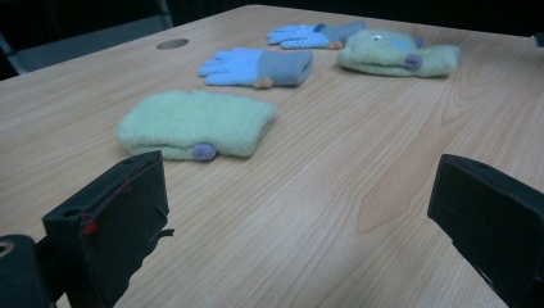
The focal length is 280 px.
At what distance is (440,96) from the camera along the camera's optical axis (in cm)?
24.6

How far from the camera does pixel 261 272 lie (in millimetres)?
133

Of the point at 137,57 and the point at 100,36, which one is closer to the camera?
the point at 137,57

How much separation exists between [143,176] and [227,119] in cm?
13.5

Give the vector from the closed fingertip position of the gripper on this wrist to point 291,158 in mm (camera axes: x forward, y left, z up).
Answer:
(83, -4, 5)

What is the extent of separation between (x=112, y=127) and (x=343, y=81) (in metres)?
0.224

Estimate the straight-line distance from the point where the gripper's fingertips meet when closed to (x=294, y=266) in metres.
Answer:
0.051

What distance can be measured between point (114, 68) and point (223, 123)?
25.6 cm

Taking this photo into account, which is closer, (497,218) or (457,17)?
(497,218)

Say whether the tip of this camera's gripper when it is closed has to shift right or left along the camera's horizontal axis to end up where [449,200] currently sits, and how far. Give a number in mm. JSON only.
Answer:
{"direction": "right", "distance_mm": 42}

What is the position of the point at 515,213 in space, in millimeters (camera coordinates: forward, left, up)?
(61, -54, -13)

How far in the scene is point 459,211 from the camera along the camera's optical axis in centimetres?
7.8

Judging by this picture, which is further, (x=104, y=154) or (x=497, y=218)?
(x=104, y=154)

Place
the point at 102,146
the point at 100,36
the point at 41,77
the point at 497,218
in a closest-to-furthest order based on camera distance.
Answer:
the point at 497,218 < the point at 102,146 < the point at 41,77 < the point at 100,36

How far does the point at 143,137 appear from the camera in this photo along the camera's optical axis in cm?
19.8

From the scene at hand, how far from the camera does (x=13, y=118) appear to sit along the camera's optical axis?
27.9cm

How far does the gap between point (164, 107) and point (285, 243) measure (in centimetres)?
14.4

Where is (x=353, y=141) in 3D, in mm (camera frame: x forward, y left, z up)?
(205, -60, 9)

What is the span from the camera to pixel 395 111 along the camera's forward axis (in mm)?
233

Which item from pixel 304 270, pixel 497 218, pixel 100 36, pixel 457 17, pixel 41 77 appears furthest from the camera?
pixel 100 36

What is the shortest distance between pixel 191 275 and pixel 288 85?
0.674 ft

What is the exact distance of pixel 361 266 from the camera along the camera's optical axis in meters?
0.131

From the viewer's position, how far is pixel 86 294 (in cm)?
6.0

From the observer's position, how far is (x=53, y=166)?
8.33 inches

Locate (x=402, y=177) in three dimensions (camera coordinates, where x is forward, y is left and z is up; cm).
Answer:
(17.3, -8.1, -1.5)

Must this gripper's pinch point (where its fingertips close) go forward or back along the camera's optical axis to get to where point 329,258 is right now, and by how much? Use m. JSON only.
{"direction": "forward", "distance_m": 0.022}

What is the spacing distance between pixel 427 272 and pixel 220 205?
0.113 meters
